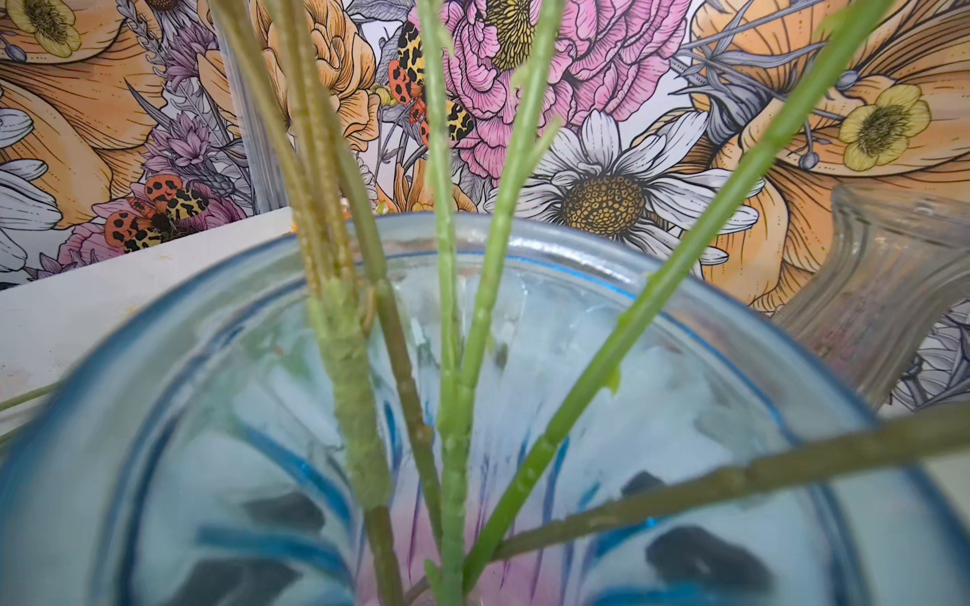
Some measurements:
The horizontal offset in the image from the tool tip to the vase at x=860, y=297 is 24 cm right.
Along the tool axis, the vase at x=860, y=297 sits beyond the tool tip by 13 cm.
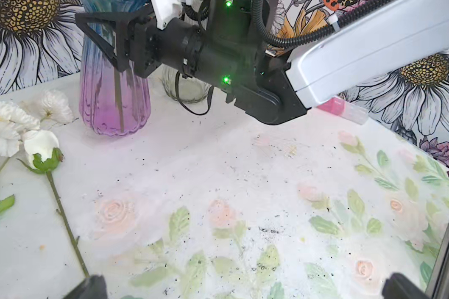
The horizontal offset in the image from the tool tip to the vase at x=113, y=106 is 20 cm left.
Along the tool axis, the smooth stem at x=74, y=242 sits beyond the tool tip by 21 cm.
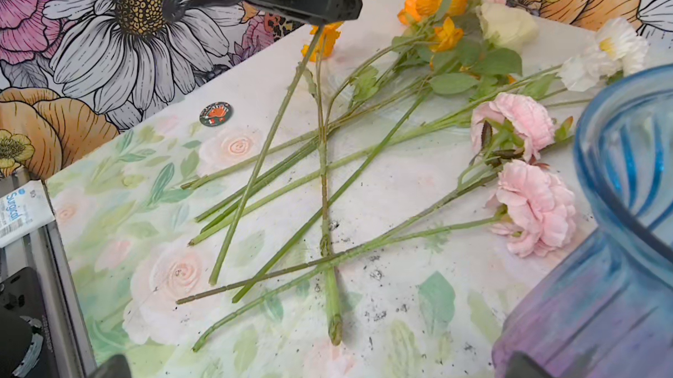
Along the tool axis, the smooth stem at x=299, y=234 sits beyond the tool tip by 25 cm.
